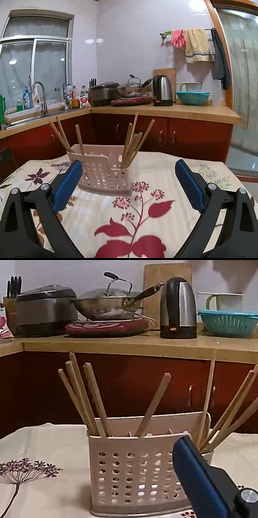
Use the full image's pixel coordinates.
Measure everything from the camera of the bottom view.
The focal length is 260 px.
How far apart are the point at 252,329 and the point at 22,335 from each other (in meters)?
1.086

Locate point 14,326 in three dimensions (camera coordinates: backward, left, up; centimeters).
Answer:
(-120.9, 58.7, 32.2)

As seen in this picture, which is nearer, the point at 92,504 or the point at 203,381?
the point at 92,504

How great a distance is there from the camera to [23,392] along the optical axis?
3.461 ft

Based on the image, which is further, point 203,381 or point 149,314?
point 149,314

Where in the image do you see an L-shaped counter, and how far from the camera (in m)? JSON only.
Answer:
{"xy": [163, 344], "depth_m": 0.835}

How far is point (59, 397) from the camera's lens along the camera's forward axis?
101.6 centimetres

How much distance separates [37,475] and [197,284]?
3.839 feet

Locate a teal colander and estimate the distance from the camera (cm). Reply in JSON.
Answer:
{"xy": [228, 323], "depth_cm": 98.0}

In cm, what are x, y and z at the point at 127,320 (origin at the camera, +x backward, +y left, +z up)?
(-105.6, 0.1, 28.5)

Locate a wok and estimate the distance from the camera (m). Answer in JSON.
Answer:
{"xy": [108, 301], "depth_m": 1.040}

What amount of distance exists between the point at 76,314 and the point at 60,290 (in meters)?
0.147

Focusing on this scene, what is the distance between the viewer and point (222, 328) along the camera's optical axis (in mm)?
1021

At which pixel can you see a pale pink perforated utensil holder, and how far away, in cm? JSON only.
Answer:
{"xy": [133, 470], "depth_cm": 34.5}

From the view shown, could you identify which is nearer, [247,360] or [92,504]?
[92,504]

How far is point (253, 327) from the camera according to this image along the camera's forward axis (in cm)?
99.6

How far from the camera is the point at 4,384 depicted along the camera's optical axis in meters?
0.941

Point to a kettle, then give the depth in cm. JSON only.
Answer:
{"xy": [178, 308], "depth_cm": 90.4}

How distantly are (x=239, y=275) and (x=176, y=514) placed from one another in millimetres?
1183

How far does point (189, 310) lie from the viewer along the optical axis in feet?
3.029

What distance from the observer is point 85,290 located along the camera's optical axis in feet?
4.745

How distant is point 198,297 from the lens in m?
1.108
